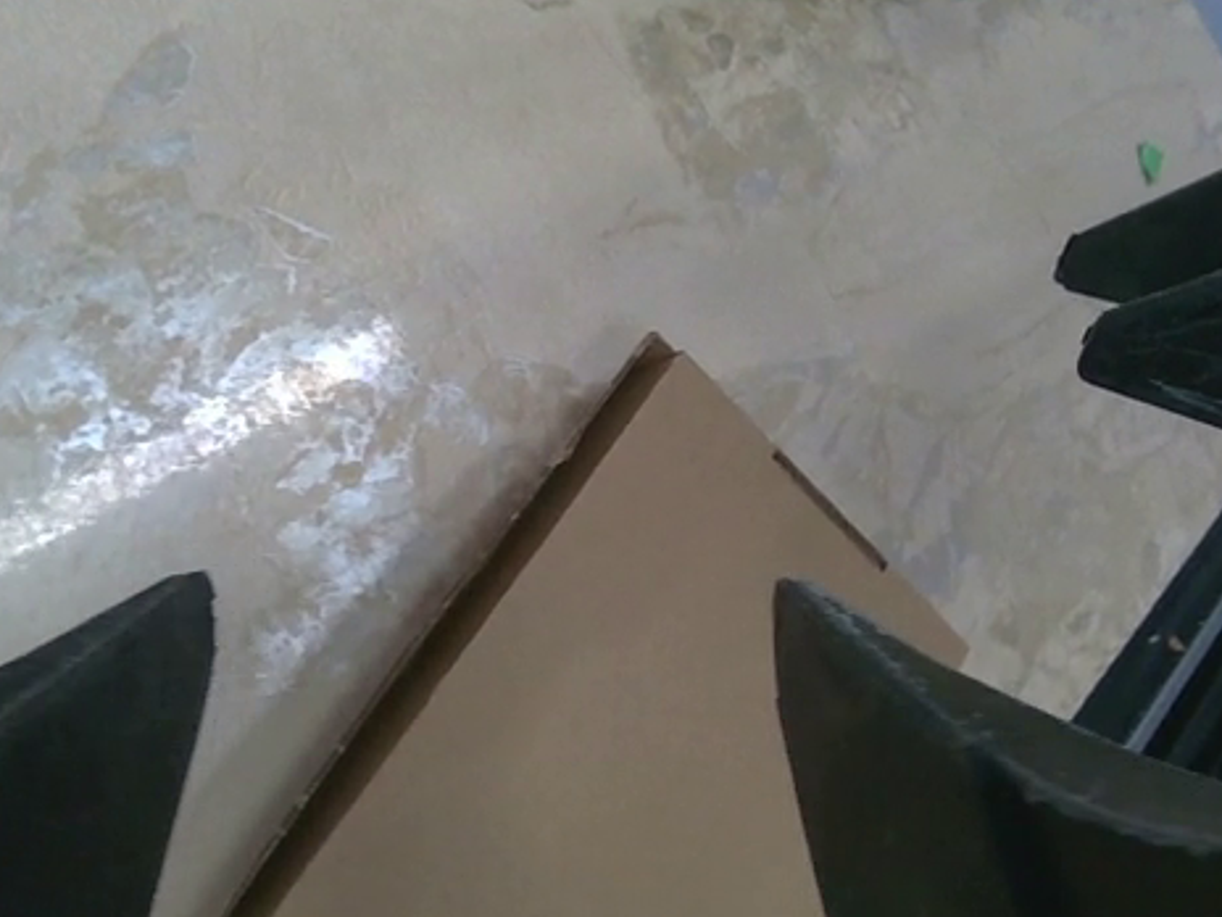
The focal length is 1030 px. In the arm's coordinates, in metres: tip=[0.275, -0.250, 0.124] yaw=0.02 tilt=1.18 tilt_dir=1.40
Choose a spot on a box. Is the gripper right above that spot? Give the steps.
Box: pixel (549, 857)
Where the gripper would land: (297, 658)
Error right in the image ≈ 0.054 m
Error up in the image ≈ -0.045 m
Image right, in the arm's axes = (cos(yaw), sin(yaw)) = (cos(0.02), sin(0.02)) = (1.000, 0.020)
Image up, in the arm's axes = (-sin(yaw), cos(yaw)) = (-0.020, 1.000)
Move = error right · image right + error up · image up = 0.054 · (1.000, 0.020) + (-0.045) · (-0.020, 1.000) = (0.055, -0.044) m
Goal = tip + move = (0.275, -0.250) + (0.055, -0.044) = (0.330, -0.294) m
Distance to move = √(0.055² + (-0.044)²) = 0.070 m
Lined up (within 0.02 m)? 0.070 ≥ 0.02, so no
